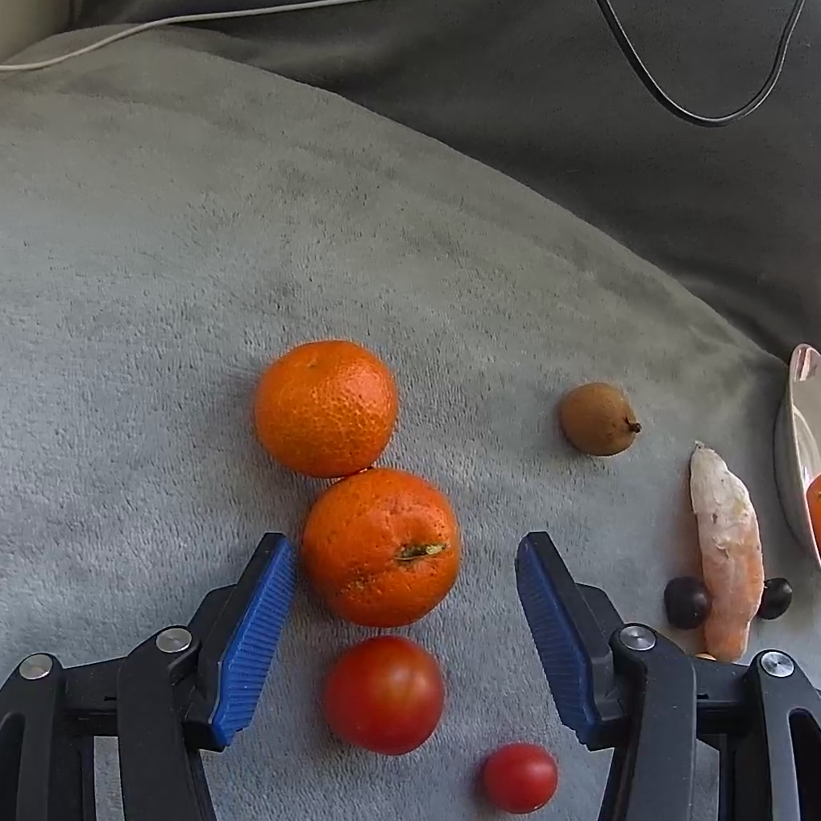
Input: gripper aperture needed for the small orange fruit at x=326, y=404?
A: 0.019 m
B: 0.036 m
Output: B: 0.036 m
Input: How far off is the brown kiwi-like fruit at x=599, y=422 from whoever took this picture?
A: 0.118 m
B: 0.167 m
C: 0.334 m
D: 0.236 m
Output: B: 0.167 m
Input: Find the depth of the small orange fruit at x=326, y=404.
A: 0.251 m
B: 0.546 m
C: 0.116 m
Output: C: 0.116 m
